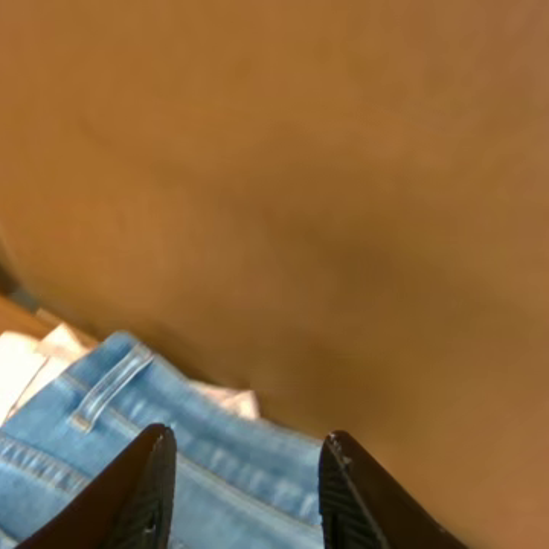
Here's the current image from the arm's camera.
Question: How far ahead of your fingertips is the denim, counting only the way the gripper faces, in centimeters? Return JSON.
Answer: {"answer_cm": 9.0}

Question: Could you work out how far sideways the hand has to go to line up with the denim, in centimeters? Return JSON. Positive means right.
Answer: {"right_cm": -0.3}

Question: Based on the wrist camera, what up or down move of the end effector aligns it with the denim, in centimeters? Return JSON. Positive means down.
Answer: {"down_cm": 12.7}

